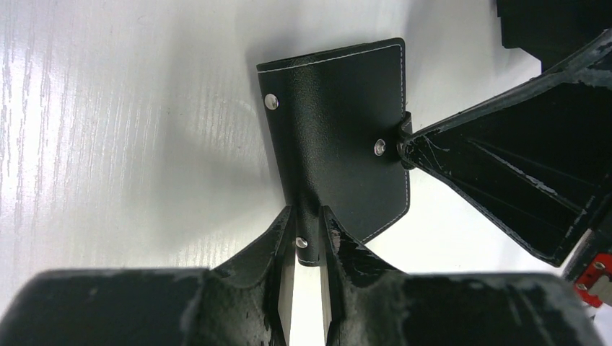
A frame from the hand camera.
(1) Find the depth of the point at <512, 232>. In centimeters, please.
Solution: approximately 11.7 cm
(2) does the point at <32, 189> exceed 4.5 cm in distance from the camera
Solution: yes
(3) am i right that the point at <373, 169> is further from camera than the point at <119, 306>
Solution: yes
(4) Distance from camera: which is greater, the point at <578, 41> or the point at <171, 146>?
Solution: the point at <578, 41>
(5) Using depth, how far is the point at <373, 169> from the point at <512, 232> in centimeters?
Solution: approximately 7.2 cm
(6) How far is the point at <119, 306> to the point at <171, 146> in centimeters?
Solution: approximately 11.0 cm
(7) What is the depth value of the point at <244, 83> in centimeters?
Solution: approximately 13.9 cm
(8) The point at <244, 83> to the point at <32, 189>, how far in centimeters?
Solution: approximately 8.8 cm
